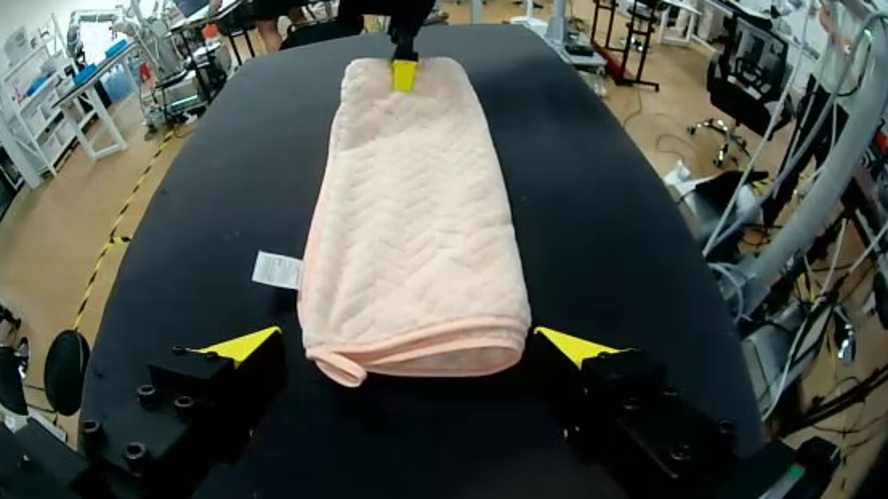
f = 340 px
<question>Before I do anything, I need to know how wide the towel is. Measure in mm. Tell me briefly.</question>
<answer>Roughly 162 mm.</answer>
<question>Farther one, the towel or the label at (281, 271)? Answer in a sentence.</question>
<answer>The label is further.</answer>
